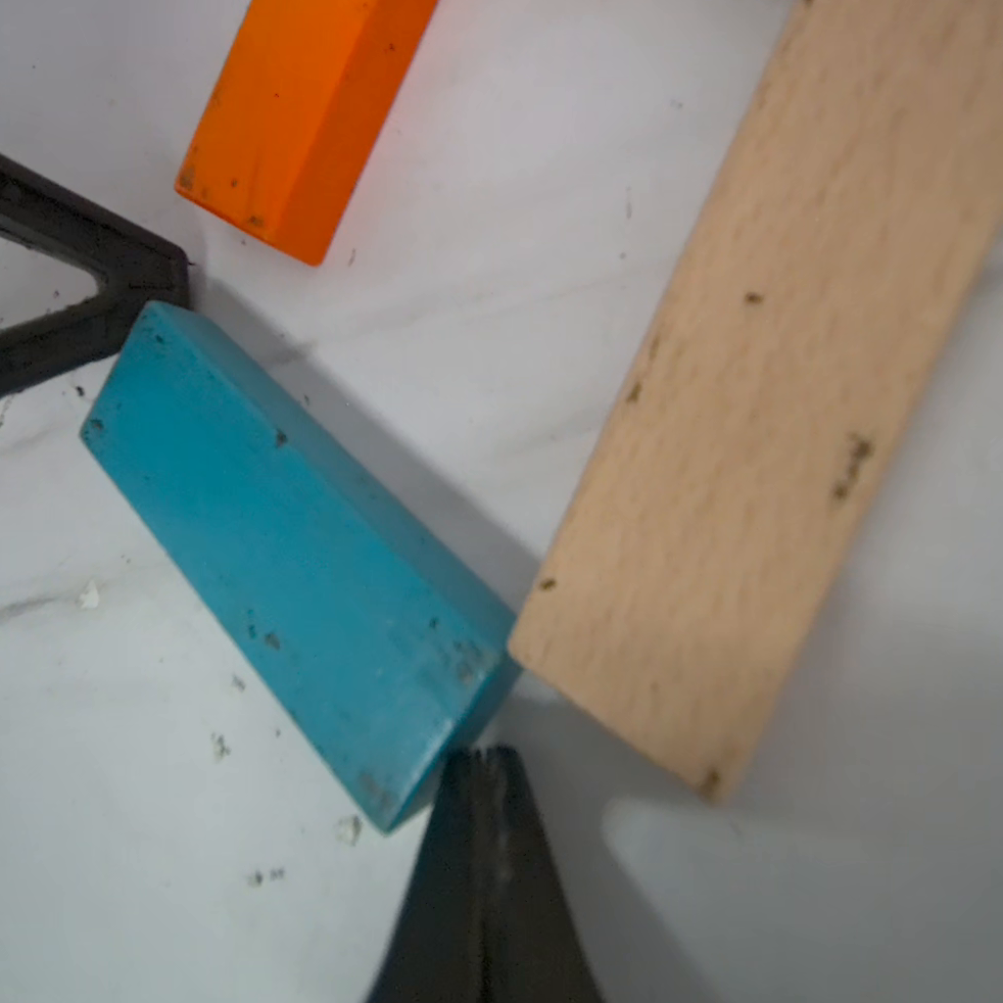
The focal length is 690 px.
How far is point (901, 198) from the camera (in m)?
0.073
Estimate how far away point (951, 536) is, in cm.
7.9
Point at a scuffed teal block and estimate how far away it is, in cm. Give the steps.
Location: (286, 550)
Edge pixels: (212, 612), (380, 484)
Size in pixels = √((380 − 212)² + (612 − 484)²) = 211 px
Actual size ≈ 3.1 cm
Depth = focal length × actual size / size in pixels = 690 × 3.1 / 211 = 10.1 cm
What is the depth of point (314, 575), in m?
0.098
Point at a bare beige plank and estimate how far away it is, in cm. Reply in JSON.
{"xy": [823, 327], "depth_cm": 7.5}
